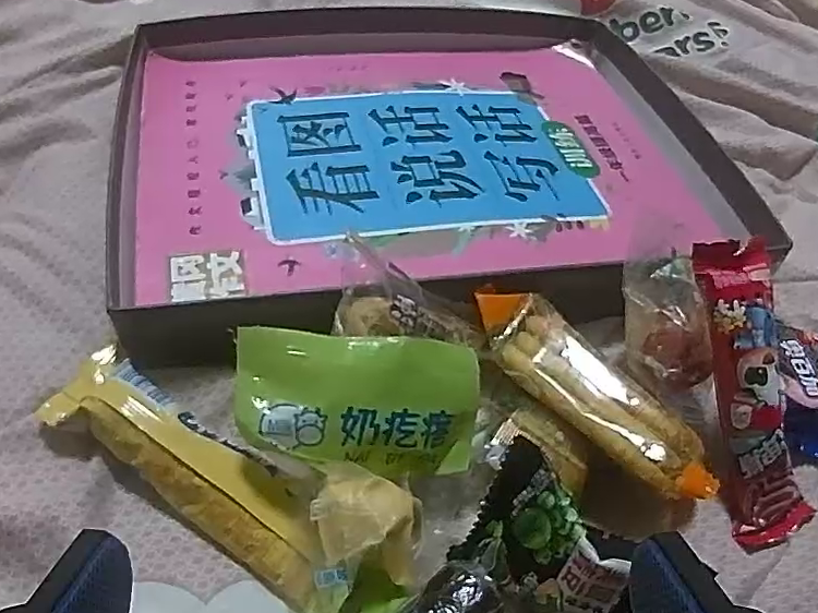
<question>What width must the gripper clear to close on the green packet at (391, 406)? Tell me briefly.</question>
<answer>That'd be about 3.7 centimeters.</answer>
<question>In this picture, how far from the camera is the green packet at (391, 406)? Tell me briefly.</question>
<answer>Roughly 19.8 centimeters.</answer>
